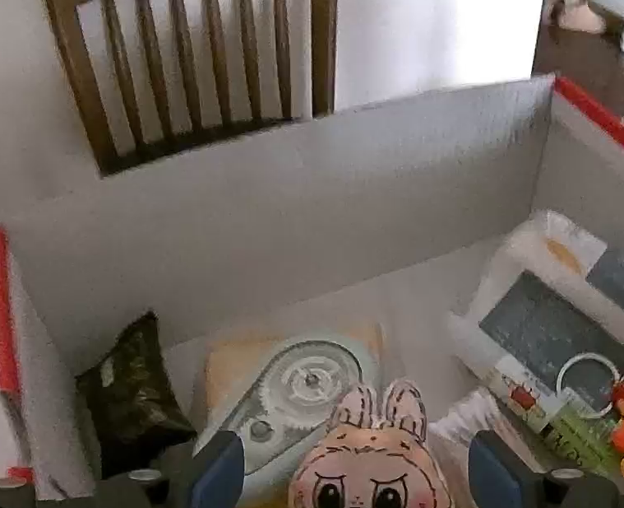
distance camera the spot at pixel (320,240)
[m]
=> 0.303 m
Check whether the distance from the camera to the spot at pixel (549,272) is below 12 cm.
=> no
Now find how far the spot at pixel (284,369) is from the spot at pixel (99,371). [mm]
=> 92 mm
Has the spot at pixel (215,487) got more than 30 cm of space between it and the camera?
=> no
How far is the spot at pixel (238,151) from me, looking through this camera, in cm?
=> 25.4 cm
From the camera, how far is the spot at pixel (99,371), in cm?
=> 26.5 cm
